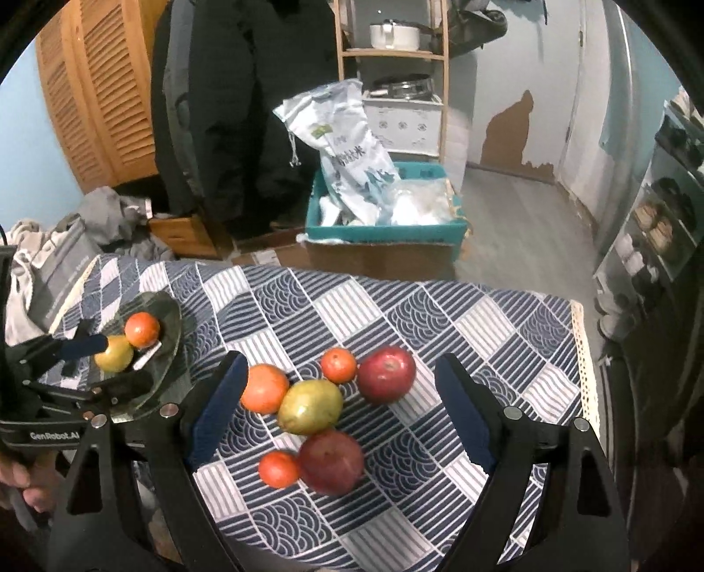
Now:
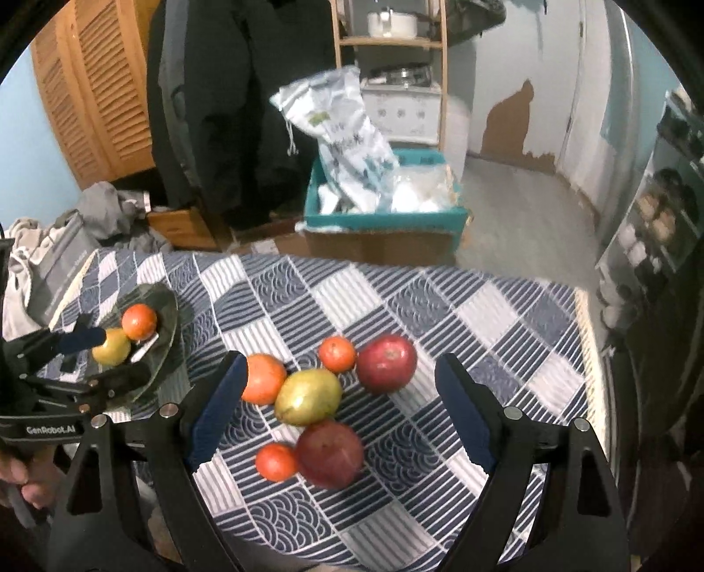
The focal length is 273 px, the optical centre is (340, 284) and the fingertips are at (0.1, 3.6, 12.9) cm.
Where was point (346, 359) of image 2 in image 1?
[347, 370]
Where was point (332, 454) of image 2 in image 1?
[333, 462]
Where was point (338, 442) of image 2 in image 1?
[339, 451]
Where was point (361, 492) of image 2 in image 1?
[362, 498]
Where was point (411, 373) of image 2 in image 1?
[410, 383]
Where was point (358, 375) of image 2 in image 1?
[358, 385]
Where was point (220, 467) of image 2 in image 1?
[222, 473]
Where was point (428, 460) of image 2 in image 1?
[426, 467]
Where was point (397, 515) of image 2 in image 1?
[396, 521]
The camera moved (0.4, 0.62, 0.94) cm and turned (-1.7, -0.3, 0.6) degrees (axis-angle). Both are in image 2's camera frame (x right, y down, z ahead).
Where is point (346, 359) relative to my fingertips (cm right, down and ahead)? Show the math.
In image 1: (347, 370)
Lens distortion: small
With the camera's turn undone = (347, 370) rotated by (1.7, 0.3, -0.6) degrees = (349, 361)
Shift in x = 349 - 346 = 3 px, too small to triangulate
Depth ~ 30.7 cm
Right of the camera ~ 0.7 cm
Down from the camera ~ 8.6 cm
Offset = (right, down, depth) - fingertips = (0.7, 8.6, 30.7) - (0.1, 3.6, 12.9) = (0.6, 5.0, 17.8) cm
Between the fingers? no
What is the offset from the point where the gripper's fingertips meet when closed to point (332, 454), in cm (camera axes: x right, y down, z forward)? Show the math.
In image 1: (333, 462)
Lens distortion: too large to triangulate
Depth ~ 21.6 cm
Right of the camera ~ -0.8 cm
Down from the camera ~ 15.6 cm
Offset = (right, down, depth) - fingertips = (-0.8, 15.6, 21.6) - (0.1, 3.6, 12.9) = (-0.9, 12.0, 8.7) cm
Between the fingers? no
